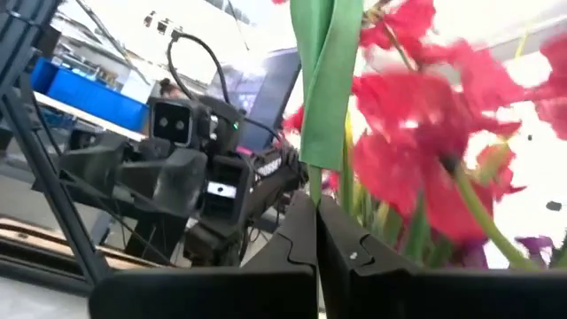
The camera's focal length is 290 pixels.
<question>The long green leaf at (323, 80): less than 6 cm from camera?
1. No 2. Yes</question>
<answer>1.</answer>
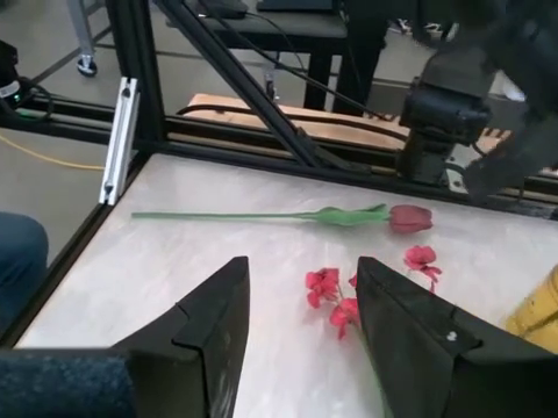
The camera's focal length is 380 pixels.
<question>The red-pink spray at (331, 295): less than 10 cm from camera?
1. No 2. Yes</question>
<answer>1.</answer>
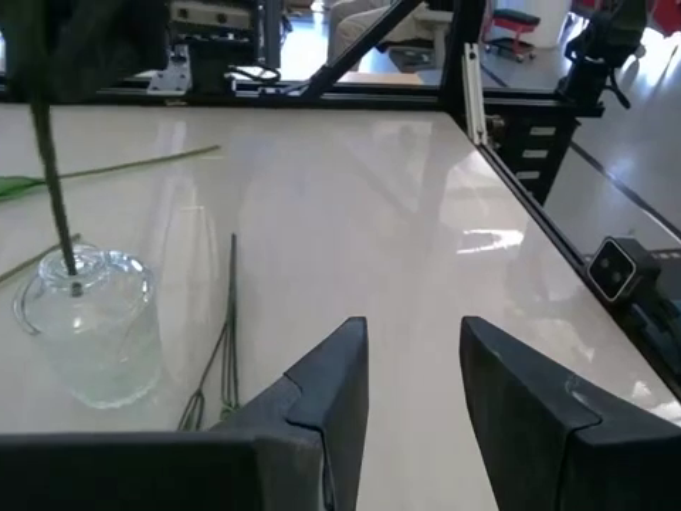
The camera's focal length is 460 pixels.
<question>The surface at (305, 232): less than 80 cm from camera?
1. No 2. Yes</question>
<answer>2.</answer>
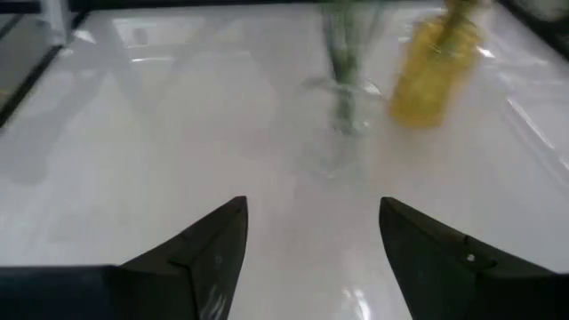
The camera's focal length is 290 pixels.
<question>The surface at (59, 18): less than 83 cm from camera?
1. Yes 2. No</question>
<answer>1.</answer>
